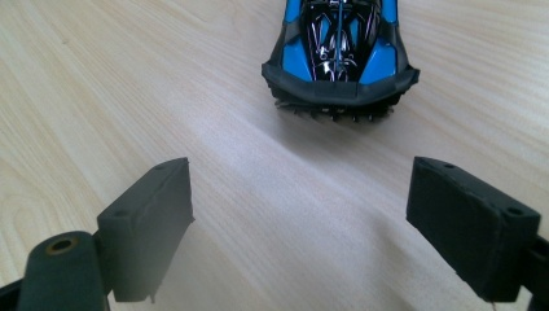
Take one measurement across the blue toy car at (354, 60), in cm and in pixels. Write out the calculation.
Real span ≈ 6.3 cm
Endpoints: (269, 60), (407, 60)
Span in pixels = 407 − 269 = 138 px
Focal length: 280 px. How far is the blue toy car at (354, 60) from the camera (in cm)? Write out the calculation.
Distance = focal length × real span / span in pixels = 280 × 6.3 / 138 = 12.8 cm
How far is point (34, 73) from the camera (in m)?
0.199
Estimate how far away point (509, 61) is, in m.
0.154
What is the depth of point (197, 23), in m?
0.203
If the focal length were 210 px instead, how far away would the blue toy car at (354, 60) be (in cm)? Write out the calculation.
Distance = focal length × real span / span in pixels = 210 × 6.3 / 138 = 9.6 cm
